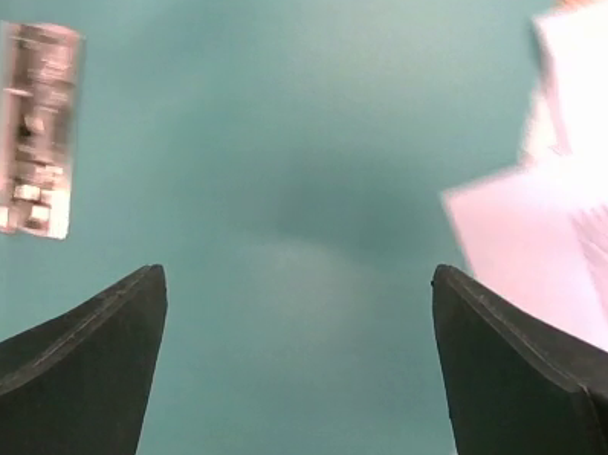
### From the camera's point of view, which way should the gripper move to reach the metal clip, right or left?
left

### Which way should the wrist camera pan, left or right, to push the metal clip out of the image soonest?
right

